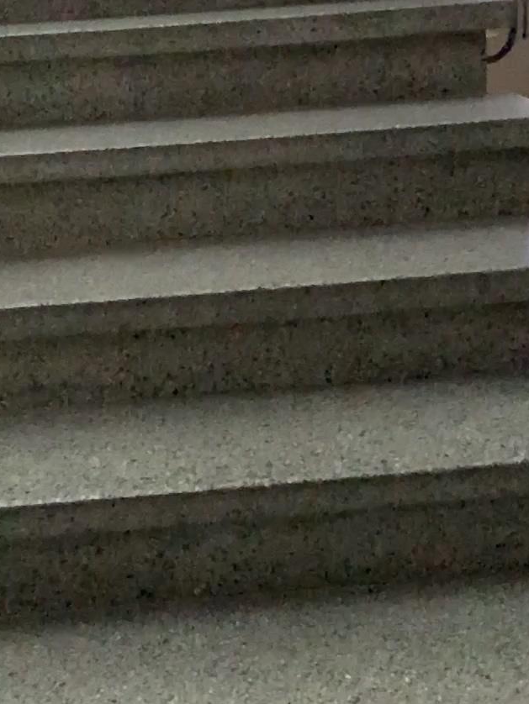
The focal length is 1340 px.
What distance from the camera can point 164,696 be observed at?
1406 mm

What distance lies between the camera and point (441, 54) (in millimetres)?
2355

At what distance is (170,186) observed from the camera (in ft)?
6.77

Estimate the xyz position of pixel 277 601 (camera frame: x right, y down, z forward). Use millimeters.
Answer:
(15, 298, 1598)

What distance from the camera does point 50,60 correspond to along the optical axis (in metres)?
2.32

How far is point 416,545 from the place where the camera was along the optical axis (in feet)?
5.30

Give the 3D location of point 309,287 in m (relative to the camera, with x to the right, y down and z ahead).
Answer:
(0.06, -0.09, 1.82)

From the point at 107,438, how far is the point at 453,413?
1.47ft

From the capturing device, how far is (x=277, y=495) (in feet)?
5.13

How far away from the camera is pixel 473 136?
6.91 feet

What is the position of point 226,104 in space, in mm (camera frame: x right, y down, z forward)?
(-64, -424, 2283)

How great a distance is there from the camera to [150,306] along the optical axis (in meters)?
1.81

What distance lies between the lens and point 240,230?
2064 mm
